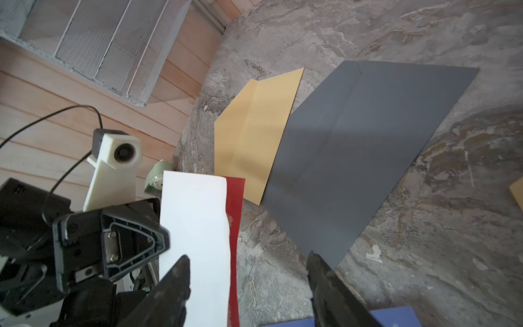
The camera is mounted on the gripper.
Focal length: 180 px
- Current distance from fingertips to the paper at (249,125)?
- 11.3 inches
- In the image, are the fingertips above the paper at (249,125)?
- no
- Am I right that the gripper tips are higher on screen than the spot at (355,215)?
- no
